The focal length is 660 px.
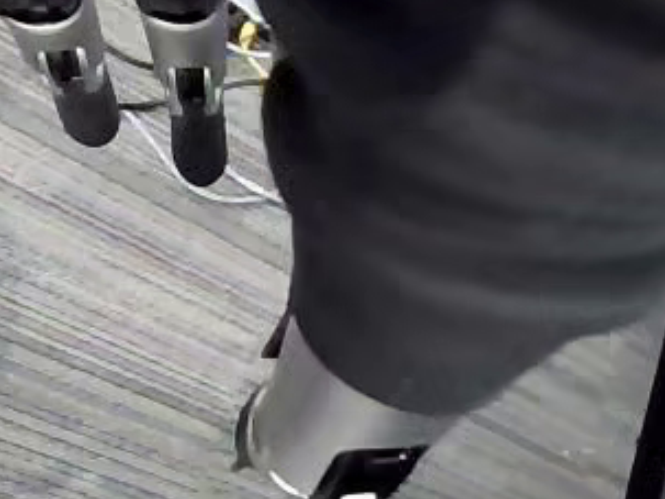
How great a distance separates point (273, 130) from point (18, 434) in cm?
59.2

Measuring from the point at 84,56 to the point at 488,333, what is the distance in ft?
0.380

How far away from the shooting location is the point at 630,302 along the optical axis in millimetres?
82

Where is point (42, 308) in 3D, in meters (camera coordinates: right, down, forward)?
(-0.270, 0.056, 0.595)

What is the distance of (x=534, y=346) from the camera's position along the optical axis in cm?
8.9

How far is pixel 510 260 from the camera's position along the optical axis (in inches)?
2.96

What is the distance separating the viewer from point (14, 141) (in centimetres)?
59.5

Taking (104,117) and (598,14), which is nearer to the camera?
(598,14)

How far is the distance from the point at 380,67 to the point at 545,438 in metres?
0.855

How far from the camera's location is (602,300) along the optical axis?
8.0 centimetres

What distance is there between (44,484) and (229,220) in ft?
1.012

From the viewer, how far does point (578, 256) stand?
7.5 centimetres

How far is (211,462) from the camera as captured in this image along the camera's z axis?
65.5 cm

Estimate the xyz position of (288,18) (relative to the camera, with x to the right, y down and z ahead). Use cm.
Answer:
(-0.4, -2.3, 6.7)

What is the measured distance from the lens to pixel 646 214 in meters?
0.070

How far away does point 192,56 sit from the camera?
0.519 feet

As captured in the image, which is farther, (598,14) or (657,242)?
(657,242)

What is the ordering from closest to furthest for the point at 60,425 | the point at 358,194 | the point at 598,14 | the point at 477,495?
the point at 598,14 < the point at 358,194 < the point at 60,425 < the point at 477,495

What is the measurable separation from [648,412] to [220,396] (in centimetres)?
63.8

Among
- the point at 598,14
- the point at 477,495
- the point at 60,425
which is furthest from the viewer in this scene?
the point at 477,495

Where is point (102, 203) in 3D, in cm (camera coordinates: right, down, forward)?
(-22.5, -4.4, 63.1)

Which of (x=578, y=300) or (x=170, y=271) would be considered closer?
(x=578, y=300)
